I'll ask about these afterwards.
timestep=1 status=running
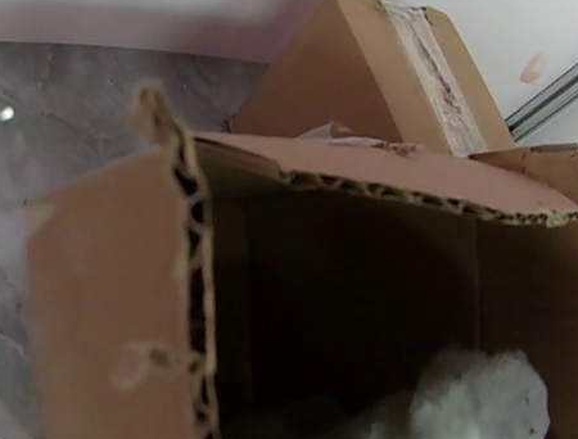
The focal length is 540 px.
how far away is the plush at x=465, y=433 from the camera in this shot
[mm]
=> 139
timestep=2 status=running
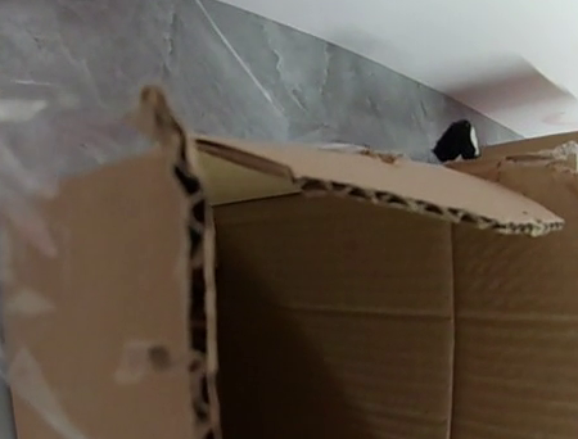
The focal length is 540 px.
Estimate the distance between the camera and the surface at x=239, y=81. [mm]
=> 354
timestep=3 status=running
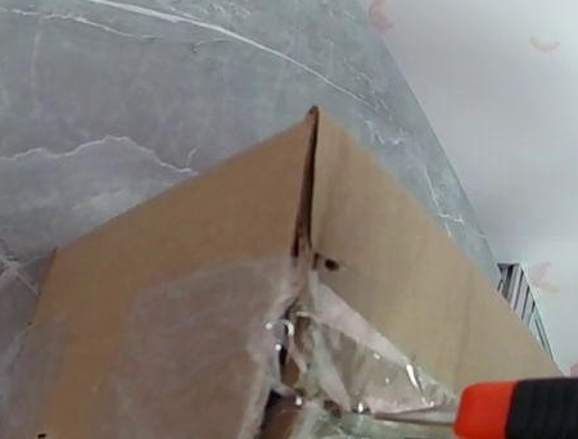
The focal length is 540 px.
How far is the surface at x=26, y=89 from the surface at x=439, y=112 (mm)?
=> 512
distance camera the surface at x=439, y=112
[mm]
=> 638
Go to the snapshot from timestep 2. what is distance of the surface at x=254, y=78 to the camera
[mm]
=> 364
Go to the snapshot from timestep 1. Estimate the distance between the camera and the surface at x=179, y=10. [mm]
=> 413
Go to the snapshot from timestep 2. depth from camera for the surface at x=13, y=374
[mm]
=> 241
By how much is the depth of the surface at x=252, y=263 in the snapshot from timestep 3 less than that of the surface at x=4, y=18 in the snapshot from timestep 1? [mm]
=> 241
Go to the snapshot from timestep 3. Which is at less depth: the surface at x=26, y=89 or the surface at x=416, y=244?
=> surface at x=416, y=244
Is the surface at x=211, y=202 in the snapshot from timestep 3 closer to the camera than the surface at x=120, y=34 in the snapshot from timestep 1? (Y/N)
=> Y.
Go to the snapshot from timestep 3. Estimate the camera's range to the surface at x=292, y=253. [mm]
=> 106
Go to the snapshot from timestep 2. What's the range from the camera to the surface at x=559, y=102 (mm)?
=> 536
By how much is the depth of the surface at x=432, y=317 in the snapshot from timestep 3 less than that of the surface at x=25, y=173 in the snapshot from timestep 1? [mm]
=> 199
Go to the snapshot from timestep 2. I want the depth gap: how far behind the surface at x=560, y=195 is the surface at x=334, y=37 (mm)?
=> 238
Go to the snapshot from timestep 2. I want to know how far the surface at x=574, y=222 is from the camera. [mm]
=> 171
